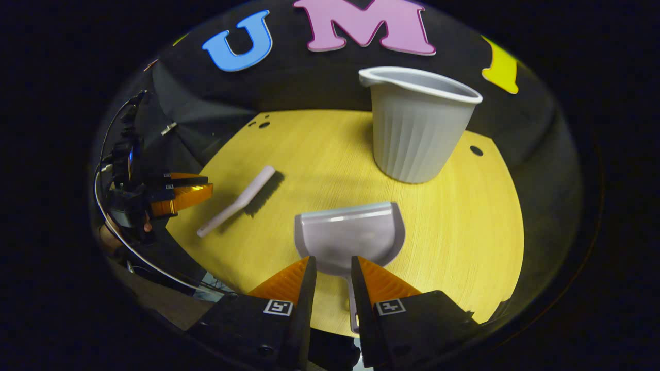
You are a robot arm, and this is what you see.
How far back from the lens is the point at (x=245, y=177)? Approx. 0.481 m.
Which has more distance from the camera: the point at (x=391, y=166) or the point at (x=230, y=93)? The point at (x=230, y=93).
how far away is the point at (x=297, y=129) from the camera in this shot Approx. 0.606 m.
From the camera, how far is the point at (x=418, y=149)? Approx. 0.266 m.
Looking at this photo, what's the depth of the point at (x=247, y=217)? Approx. 0.382 m.
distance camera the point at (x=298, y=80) Approx. 0.478 m.
